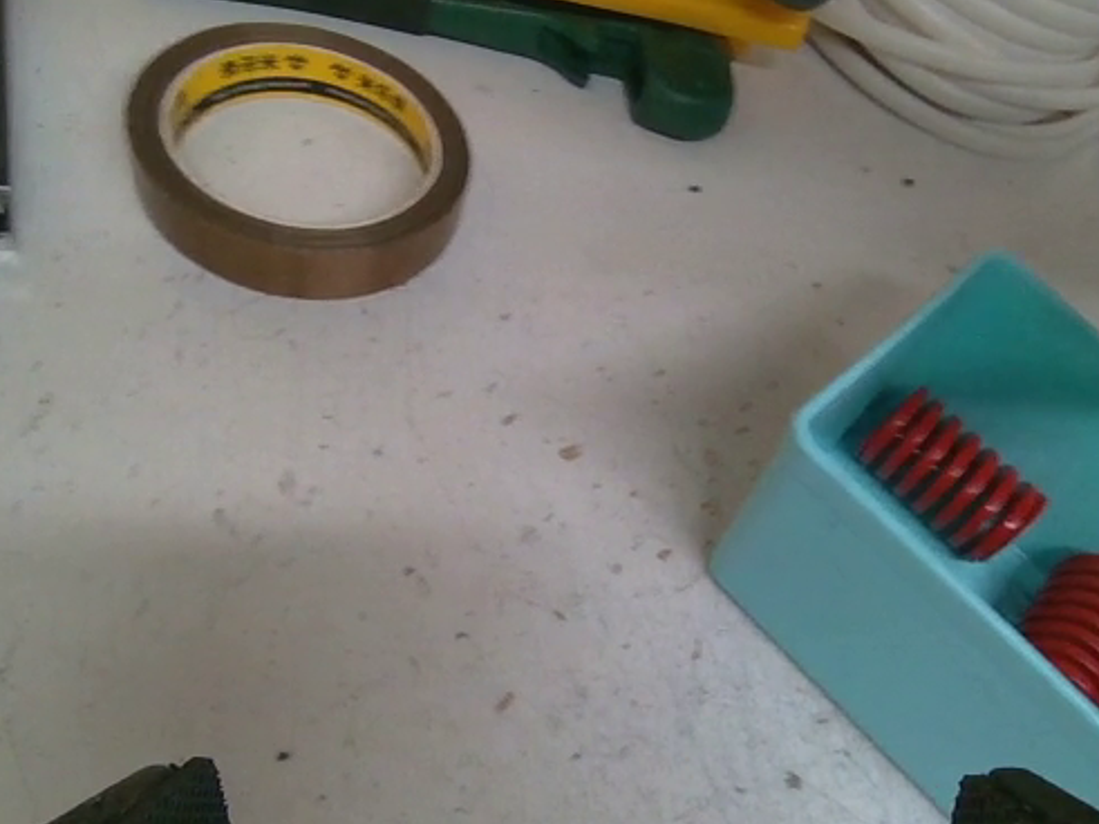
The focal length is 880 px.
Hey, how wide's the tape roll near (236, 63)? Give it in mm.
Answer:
around 96 millimeters
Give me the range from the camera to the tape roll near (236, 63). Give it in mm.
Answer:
around 273 millimeters
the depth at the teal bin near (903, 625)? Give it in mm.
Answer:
around 198 millimeters
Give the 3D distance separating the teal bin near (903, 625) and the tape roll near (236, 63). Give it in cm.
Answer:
around 25.9 centimeters
